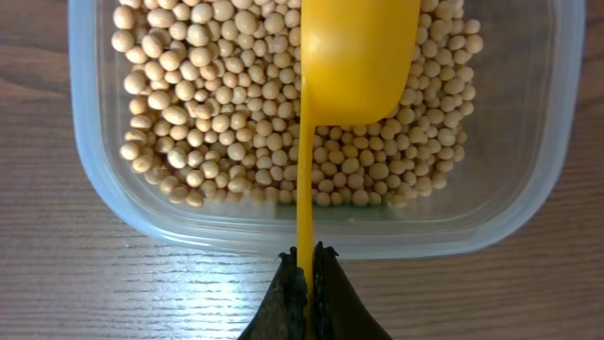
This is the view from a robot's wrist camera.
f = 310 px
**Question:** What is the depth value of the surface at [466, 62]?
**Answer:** 13 cm

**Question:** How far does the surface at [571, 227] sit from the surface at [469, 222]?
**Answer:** 13 cm

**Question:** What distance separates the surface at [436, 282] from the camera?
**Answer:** 18 cm

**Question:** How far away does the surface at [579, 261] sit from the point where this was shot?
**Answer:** 19 cm

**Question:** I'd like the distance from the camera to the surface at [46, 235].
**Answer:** 17 cm

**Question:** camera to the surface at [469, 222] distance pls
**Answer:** 11 cm

